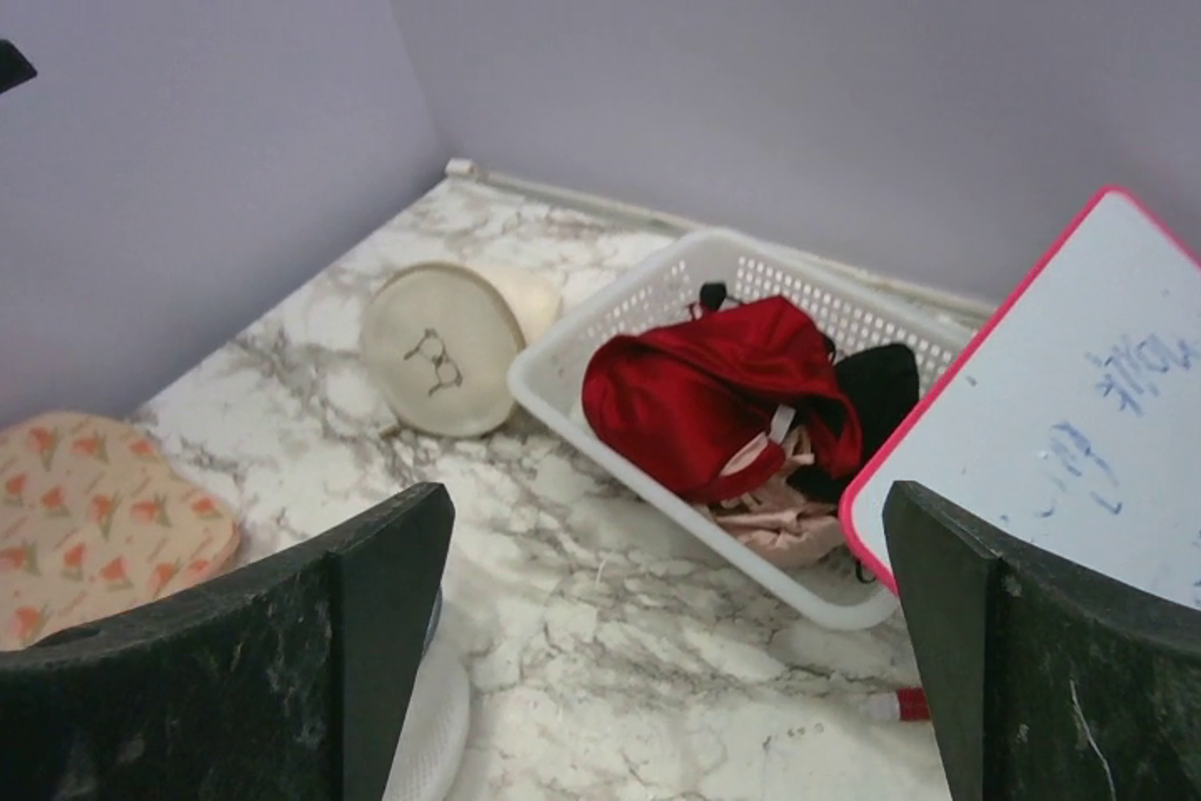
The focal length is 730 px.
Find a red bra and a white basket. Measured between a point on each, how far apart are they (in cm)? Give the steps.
Red bra: pixel (688, 384), depth: about 51.1 cm
White basket: pixel (653, 292), depth: about 65.6 cm
Offset across the image: about 9.3 cm
Depth offset = 65.6 - 51.1 = 14.5 cm
Total distance = sqrt(offset across the image^2 + depth offset^2) = sqrt(9.3^2 + 14.5^2) = 17.2 cm
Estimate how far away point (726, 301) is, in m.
0.684
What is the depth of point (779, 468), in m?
0.509
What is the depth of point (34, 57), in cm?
61.0
